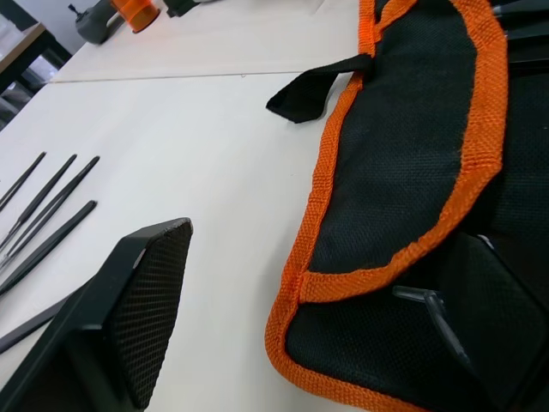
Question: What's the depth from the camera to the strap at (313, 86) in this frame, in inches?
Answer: 6.8 inches.

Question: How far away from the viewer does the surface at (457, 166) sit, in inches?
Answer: 4.1 inches.

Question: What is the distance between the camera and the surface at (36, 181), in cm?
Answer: 33.4 centimetres.

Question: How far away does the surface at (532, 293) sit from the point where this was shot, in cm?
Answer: 6.2 centimetres.

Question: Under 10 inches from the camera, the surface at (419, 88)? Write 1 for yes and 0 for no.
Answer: 1

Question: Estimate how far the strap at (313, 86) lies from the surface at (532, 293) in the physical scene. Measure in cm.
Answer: 13.7 centimetres.

